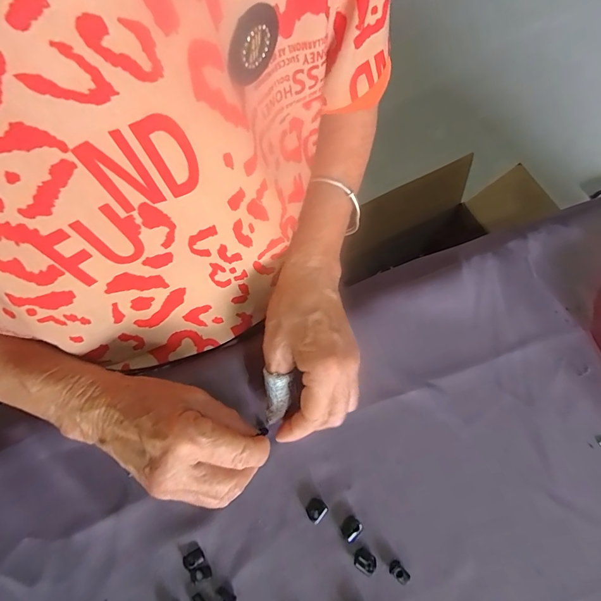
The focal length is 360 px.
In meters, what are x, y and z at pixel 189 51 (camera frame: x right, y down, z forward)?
(-0.048, -0.107, 0.155)

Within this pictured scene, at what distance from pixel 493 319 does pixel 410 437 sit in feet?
0.421

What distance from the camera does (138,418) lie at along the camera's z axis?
22.1cm

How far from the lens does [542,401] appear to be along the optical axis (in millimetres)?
300

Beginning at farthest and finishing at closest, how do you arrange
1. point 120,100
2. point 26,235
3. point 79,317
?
point 79,317
point 26,235
point 120,100

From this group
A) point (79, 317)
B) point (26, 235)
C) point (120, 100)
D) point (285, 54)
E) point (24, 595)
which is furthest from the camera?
point (24, 595)

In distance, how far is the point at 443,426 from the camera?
0.293 meters

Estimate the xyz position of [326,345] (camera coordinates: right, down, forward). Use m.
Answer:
(0.017, 0.030, 0.240)

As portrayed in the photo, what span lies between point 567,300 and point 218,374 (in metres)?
0.315

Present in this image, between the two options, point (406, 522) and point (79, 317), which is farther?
point (406, 522)

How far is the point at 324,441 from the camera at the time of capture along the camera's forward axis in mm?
294

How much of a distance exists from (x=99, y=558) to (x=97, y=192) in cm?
26.4

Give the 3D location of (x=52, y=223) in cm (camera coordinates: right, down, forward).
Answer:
(-11.9, -3.7, 17.4)

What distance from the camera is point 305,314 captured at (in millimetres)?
249

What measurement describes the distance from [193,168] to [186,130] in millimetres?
19

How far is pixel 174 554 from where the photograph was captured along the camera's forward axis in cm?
26.6

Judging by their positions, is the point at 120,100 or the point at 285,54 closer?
the point at 120,100

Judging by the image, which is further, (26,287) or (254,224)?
(254,224)

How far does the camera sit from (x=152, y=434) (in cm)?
21.5

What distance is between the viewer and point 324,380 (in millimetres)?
238

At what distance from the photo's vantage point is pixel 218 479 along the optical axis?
0.751ft

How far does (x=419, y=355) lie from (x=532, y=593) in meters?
0.182

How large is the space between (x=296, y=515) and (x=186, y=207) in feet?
0.774
